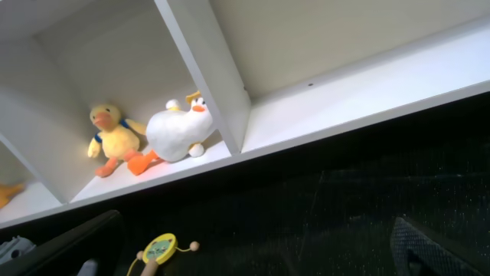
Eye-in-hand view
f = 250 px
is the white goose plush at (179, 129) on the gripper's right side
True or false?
false
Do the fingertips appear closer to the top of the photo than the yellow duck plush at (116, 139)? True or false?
false
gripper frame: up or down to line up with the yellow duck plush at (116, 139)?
down
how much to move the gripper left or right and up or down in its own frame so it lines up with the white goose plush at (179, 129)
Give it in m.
left 0.093, down 0.073
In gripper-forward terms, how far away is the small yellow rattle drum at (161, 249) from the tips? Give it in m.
0.157
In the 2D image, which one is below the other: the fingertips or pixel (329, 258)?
pixel (329, 258)
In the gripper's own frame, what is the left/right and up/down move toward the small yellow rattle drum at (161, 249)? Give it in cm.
left 11.6, down 21.5
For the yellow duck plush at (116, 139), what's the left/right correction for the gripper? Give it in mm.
left 234
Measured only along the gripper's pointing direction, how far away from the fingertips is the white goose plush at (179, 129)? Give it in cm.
23.9
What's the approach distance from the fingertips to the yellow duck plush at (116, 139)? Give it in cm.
32.1
